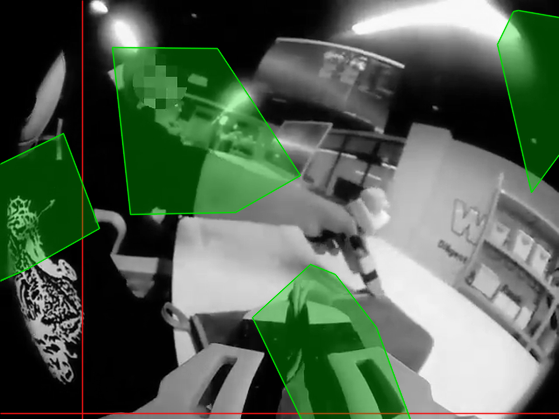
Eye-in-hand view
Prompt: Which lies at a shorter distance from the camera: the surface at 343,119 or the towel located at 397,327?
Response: the towel located at 397,327

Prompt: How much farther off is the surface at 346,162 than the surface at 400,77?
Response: 366.5 centimetres

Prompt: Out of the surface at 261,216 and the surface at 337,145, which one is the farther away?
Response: the surface at 337,145

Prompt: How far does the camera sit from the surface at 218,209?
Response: 27.3 centimetres

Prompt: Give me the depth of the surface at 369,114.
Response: 53.5 centimetres

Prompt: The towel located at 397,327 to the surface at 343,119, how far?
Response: 64.6 centimetres

